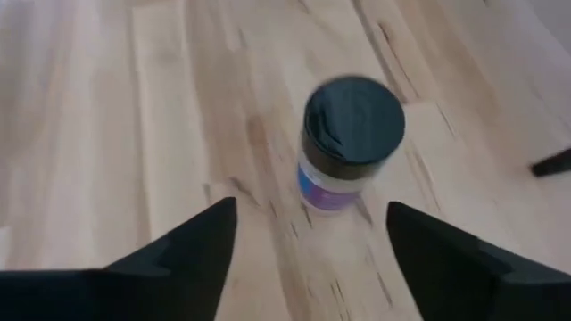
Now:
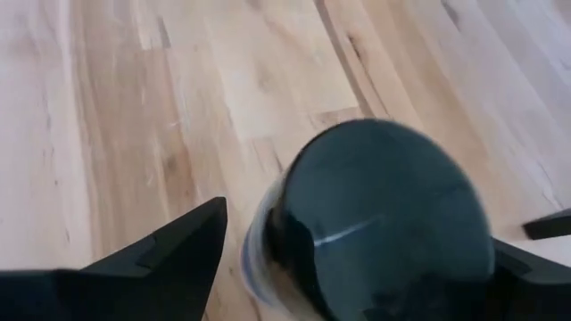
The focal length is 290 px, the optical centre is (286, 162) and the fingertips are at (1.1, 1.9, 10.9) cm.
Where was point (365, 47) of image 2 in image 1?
[391, 29]
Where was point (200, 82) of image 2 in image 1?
[266, 69]
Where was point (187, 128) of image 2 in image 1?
[259, 100]
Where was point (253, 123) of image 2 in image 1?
[302, 92]
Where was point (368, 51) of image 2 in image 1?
[394, 31]
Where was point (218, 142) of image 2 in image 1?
[278, 106]
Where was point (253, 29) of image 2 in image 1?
[304, 28]
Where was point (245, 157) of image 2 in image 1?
[295, 113]
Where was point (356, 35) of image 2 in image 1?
[384, 21]
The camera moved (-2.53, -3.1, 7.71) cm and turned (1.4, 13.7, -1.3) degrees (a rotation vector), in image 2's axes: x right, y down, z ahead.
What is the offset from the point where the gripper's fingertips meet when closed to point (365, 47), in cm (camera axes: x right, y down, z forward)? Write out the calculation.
Same point in image 1: (391, 29)
Lens distortion: small
Without the rotation = (391, 29) rotated by (-1.4, -13.7, 1.3) degrees = (320, 46)
Shift in x = 320 - 365 = -45 px
Pixels from centre = 320 - 286 = 34 px
Depth = (focal length · move right - pixels from centre · move ahead) / shift = (290 · (-2.53) - 34 · 7.71) / (-45) = (-733.7 - 262.14) / (-45) = -995.84 / (-45) = 22.1 cm
Right of the camera = (x - centre x) · depth / focal length = (365 - 286) · 22.1 / 290 = 6.0 cm
Down from the camera = (y - centre y) · depth / focal length = (47 - 162) · 22.1 / 290 = -8.8 cm
From the fingertips = (right, down, depth) - fingertips = (6.0, -8.8, 22.1) - (1.1, 1.9, 10.9) = (4.9, -10.7, 11.2) cm
Would closing now pinch that exact spot? no
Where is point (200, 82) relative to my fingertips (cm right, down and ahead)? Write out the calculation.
Same point in image 1: (266, 69)
Lens distortion: small, but there's too little parallax to triangulate reliably
Depth ≈ 18.5 cm
Right of the camera = (x - centre x) · depth / focal length = (200 - 286) · 18.5 / 290 = -5.5 cm
Down from the camera = (y - centre y) · depth / focal length = (82 - 162) · 18.5 / 290 = -5.1 cm
From the fingertips = (right, down, depth) - fingertips = (-5.5, -5.1, 18.5) - (1.1, 1.9, 10.9) = (-6.6, -7.0, 7.6) cm
Would closing now pinch that exact spot? no
